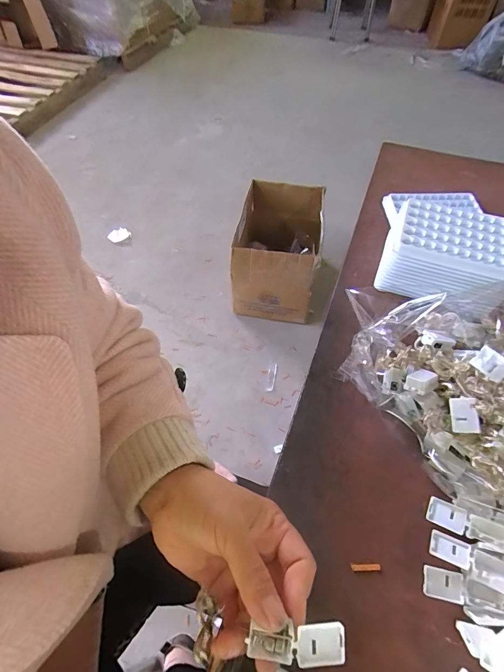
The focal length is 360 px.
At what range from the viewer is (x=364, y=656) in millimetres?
253

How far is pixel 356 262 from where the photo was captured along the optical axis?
474 millimetres

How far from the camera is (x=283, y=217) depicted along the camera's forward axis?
4.474ft

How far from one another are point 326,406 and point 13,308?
0.904 ft

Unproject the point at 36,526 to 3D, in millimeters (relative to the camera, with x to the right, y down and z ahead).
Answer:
(-130, 115, 216)

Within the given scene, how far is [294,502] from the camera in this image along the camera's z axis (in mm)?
311

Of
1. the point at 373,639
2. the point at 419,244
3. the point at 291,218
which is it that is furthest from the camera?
the point at 291,218

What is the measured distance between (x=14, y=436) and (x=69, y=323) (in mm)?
72

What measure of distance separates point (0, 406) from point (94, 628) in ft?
0.81

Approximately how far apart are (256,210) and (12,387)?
1.32 metres

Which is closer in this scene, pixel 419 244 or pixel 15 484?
pixel 15 484

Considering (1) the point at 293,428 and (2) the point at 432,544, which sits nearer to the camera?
(2) the point at 432,544

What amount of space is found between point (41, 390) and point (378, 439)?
0.28 m

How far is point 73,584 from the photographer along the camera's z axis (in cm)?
21.4

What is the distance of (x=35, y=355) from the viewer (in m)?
0.21

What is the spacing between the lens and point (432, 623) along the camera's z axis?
26.0 centimetres

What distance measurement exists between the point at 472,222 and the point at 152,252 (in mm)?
1377

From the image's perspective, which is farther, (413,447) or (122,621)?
(122,621)

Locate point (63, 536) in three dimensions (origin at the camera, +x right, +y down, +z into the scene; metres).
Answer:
(-0.125, 0.134, 0.238)

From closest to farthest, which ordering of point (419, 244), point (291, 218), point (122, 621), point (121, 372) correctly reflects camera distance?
point (121, 372) < point (419, 244) < point (122, 621) < point (291, 218)

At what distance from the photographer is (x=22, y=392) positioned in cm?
20.9

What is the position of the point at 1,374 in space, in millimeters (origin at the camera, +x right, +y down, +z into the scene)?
(-138, 21, 197)

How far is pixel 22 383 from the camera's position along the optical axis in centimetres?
20.9
